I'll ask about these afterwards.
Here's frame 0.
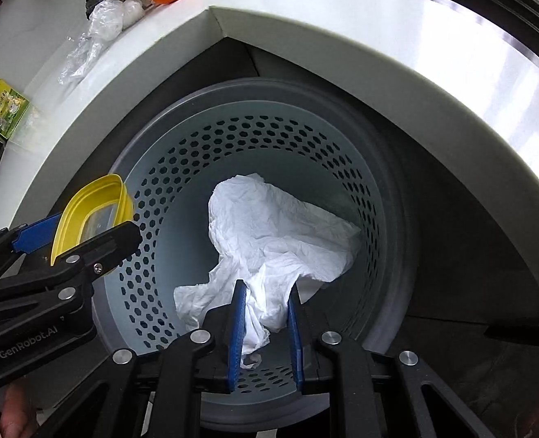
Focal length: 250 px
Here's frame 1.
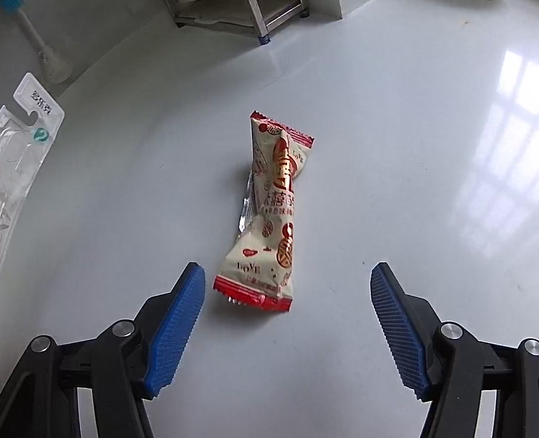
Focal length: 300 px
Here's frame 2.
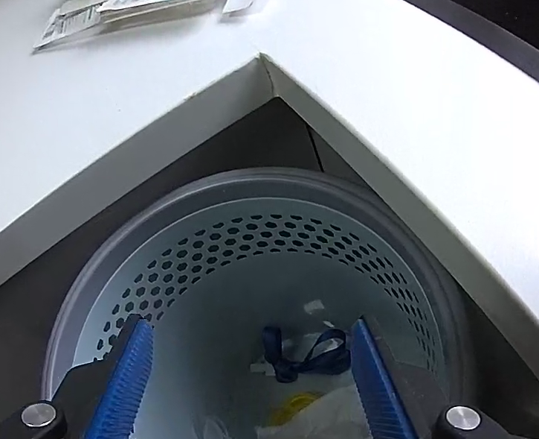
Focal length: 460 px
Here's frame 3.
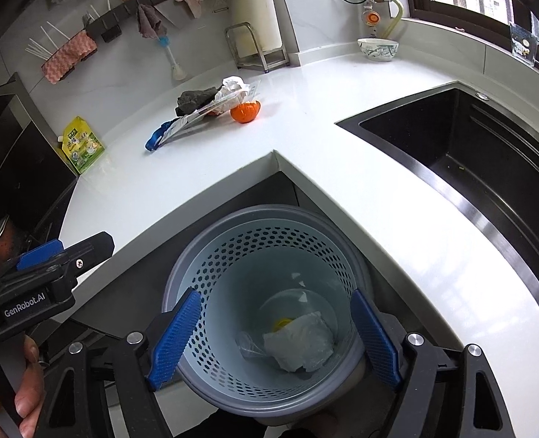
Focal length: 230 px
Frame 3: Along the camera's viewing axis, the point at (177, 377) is 82.7 cm out.
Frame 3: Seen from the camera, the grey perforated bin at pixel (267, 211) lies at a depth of 30.8 cm.
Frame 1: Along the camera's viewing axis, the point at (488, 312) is 12.8 cm out.
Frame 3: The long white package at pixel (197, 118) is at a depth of 34.6 cm.
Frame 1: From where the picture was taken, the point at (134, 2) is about 33.7 cm away.
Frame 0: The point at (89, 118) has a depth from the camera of 15.6 cm.
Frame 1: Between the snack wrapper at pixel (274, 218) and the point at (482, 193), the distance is 13.3 cm.
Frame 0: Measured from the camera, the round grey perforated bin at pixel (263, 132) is 23.4 cm away.
